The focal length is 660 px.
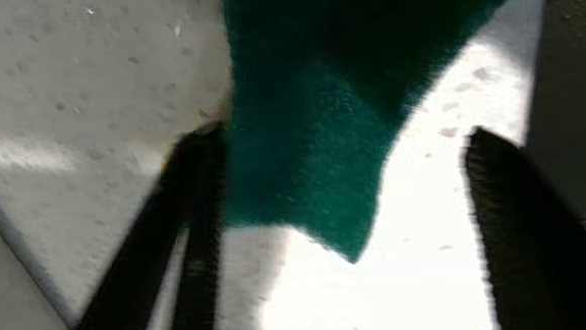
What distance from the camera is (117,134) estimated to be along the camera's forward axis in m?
0.177

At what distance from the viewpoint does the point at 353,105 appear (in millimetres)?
144

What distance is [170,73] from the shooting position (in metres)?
0.162

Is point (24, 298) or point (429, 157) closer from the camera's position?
point (429, 157)

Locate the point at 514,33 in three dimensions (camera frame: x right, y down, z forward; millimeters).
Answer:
(50, -30, 150)

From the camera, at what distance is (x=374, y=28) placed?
0.130 meters

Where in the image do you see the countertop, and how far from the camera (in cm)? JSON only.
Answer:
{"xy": [413, 314], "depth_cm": 23.2}

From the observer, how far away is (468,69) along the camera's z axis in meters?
0.156

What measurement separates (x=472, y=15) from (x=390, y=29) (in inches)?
0.63

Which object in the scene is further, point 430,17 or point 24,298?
point 24,298

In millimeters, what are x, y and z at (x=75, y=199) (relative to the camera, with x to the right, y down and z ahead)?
(-64, 10, 195)

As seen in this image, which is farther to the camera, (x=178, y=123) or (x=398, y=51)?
(x=178, y=123)

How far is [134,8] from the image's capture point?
14.9cm

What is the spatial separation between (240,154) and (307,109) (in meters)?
0.020

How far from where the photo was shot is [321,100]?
14.8cm

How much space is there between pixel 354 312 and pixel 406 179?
69 millimetres

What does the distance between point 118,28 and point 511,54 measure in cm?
9.1

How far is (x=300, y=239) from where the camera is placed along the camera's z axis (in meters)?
0.203
